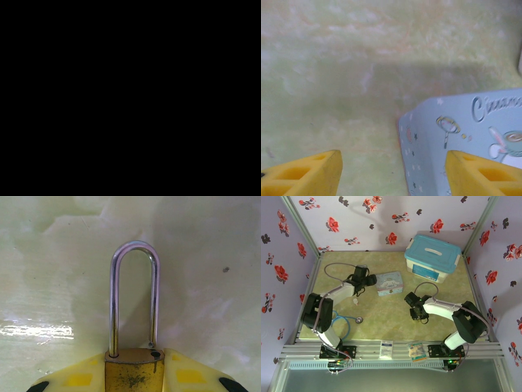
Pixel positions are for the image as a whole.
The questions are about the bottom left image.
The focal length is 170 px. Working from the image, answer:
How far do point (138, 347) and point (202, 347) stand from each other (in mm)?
38

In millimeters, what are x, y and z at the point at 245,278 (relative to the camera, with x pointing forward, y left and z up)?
(88, -61, 8)

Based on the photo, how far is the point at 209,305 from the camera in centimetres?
9.1

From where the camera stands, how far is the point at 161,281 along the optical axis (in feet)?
0.280

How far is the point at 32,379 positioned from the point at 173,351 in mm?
81

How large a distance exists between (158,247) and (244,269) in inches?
1.86

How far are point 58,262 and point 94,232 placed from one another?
0.87 inches

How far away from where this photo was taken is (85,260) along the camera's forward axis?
8.0 cm

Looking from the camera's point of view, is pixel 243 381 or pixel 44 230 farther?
pixel 243 381

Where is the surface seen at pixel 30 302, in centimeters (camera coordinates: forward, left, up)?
(8.3, 5.0, -0.4)

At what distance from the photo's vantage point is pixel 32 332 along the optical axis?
8.8cm

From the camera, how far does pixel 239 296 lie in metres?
0.091

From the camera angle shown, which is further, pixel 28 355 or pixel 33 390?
pixel 28 355

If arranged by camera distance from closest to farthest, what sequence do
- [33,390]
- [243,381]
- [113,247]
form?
[33,390], [113,247], [243,381]

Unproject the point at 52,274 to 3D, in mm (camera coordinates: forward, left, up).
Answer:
(80, 38, 9)

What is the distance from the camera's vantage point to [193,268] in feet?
0.278

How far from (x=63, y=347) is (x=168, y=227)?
8.2 centimetres

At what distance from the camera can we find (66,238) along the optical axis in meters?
0.077

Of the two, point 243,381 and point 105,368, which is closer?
point 105,368

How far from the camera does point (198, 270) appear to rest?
0.280ft

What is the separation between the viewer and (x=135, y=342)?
0.308 ft

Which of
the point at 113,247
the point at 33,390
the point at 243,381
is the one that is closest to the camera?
the point at 33,390
